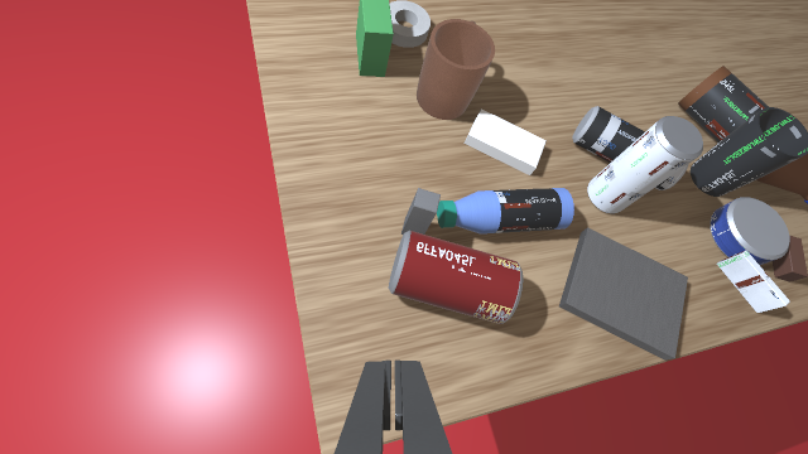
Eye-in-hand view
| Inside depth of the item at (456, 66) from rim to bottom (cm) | 8.8 cm |
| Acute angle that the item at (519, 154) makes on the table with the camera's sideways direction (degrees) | 24° |
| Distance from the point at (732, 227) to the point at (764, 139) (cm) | 10.8 cm |
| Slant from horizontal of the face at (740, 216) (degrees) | 0° |
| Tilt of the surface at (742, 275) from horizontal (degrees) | 90° |
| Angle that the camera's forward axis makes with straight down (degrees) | 26° |
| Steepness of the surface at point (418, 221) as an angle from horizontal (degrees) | 90° |
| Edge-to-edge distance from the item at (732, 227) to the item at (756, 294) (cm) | 0.8 cm |
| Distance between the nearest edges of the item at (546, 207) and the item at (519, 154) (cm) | 3.4 cm |
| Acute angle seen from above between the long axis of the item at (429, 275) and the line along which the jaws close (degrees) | 14° |
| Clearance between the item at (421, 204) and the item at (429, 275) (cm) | 1.1 cm |
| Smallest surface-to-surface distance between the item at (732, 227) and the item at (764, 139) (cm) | 1.4 cm |
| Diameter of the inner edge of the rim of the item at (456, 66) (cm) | 6.6 cm |
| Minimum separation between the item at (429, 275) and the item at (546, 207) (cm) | 2.4 cm |
